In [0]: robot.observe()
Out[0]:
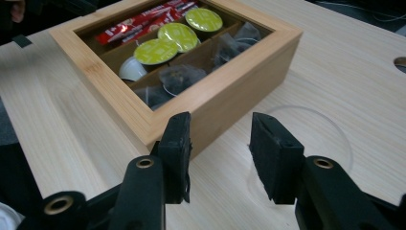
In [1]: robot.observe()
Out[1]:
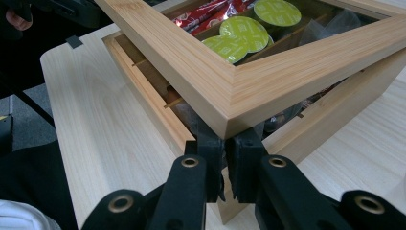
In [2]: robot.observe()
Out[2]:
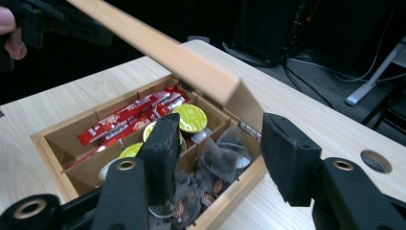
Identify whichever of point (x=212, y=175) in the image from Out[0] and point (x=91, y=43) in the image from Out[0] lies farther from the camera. Point (x=91, y=43) in the image from Out[0]
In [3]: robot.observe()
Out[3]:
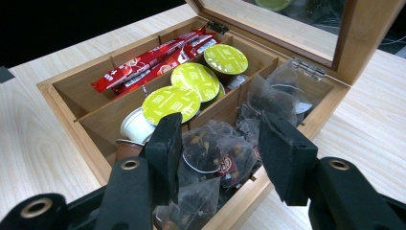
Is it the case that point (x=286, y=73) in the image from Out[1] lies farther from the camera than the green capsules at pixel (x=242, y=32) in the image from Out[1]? Nope
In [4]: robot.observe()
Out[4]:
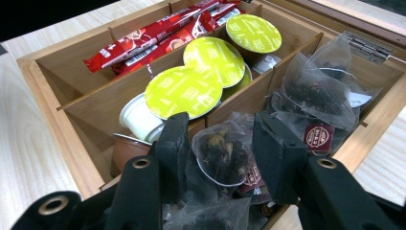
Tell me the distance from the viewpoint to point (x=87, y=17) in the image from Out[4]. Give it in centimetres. Approximately 35 cm
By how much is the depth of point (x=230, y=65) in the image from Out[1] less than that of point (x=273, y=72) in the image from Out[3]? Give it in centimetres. 13 cm
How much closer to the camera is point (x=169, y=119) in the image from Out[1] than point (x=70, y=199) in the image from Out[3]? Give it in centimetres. 5 cm
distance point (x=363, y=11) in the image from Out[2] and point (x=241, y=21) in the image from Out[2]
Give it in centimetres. Approximately 85 cm
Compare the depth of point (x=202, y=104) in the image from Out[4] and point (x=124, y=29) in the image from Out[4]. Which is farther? Point (x=124, y=29) in the image from Out[4]
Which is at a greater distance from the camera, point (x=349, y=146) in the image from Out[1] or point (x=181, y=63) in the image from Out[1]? Point (x=349, y=146) in the image from Out[1]
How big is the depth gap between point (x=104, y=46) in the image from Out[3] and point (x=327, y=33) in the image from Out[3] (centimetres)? Approximately 23 cm
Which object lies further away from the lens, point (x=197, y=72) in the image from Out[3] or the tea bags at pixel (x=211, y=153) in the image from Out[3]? Point (x=197, y=72) in the image from Out[3]
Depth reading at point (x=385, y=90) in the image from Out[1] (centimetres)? Approximately 23 cm
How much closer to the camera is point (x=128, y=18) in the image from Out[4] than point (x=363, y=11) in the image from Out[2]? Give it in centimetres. 119 cm
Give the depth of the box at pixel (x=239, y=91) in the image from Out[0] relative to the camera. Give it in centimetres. Approximately 23 cm
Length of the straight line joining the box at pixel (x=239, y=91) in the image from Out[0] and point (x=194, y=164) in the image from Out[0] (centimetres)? Approximately 10 cm
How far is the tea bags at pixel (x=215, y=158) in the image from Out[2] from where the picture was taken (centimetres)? Approximately 26 cm
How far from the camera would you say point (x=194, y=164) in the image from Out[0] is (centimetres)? Approximately 24 cm
